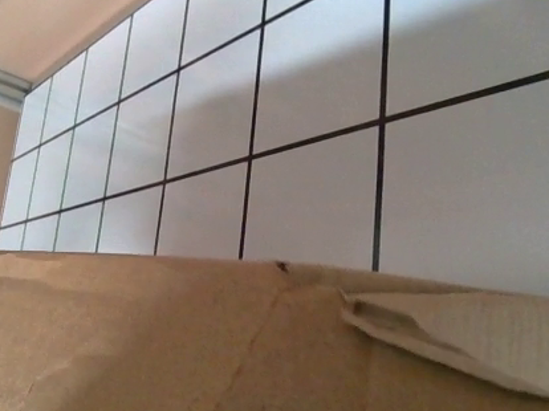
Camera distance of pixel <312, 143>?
The depth of pixel <312, 143> is 0.318 metres.

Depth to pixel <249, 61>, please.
Pixel <249, 61> is at a depth of 0.381 metres.

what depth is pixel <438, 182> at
From the viewpoint of this photo, pixel <438, 182> is 0.256 metres away.

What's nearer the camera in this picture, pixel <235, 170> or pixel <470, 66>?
Out of pixel <235, 170> and pixel <470, 66>, closest to the camera is pixel <470, 66>.

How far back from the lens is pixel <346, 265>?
The estimated depth of pixel <346, 265> from the camera is 0.279 metres.

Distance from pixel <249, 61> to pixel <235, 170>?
The distance from pixel <235, 170> to pixel <249, 61> is 0.081 metres.

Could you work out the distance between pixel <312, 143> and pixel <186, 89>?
The distance separating pixel <312, 143> and pixel <186, 89> is roughly 0.160 metres.

